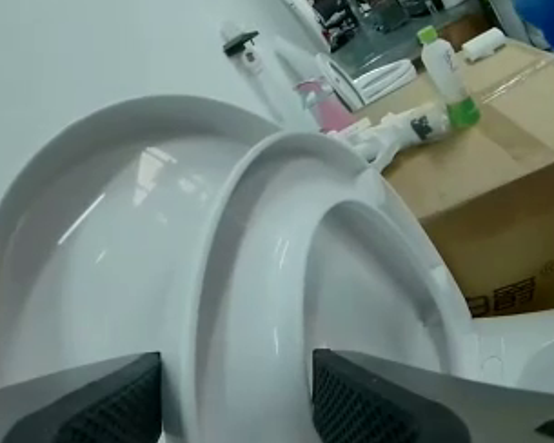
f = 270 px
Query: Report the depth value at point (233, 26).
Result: around 43 inches
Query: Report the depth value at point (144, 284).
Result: around 6 inches
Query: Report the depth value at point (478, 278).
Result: around 16 inches
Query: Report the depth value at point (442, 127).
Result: around 20 inches
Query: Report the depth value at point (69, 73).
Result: around 18 inches
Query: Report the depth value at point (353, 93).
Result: around 46 inches
